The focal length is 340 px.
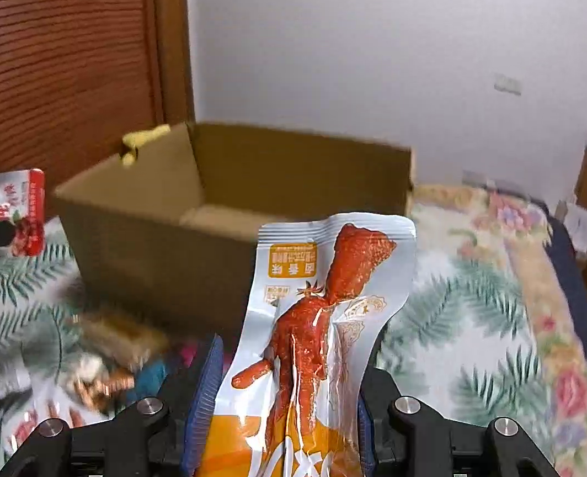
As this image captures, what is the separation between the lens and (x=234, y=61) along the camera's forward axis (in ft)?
6.332

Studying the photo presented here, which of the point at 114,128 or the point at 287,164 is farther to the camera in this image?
the point at 114,128

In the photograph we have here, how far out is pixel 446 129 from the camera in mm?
1747

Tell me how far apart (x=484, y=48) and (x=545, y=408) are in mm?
1874

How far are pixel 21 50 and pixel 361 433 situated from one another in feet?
3.279

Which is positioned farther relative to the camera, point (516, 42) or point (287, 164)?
point (516, 42)

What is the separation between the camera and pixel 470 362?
26.0 cm

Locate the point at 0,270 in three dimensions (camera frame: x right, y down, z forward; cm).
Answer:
(-40.5, 4.0, 34.1)

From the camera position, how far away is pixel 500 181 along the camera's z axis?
5.807 ft

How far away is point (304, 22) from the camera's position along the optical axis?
1672mm

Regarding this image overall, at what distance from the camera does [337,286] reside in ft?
0.391

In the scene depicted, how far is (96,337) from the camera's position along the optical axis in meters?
0.240

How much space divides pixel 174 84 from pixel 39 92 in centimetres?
133.8

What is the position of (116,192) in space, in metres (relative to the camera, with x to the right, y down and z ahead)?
(-0.194, -0.053, 0.336)

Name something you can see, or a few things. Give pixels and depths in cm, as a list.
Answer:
- slatted reddish-brown wooden door (25,32): 53.9 cm

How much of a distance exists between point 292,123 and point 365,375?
82.53 inches

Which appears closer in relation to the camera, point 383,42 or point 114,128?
point 114,128

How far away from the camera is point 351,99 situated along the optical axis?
6.061ft
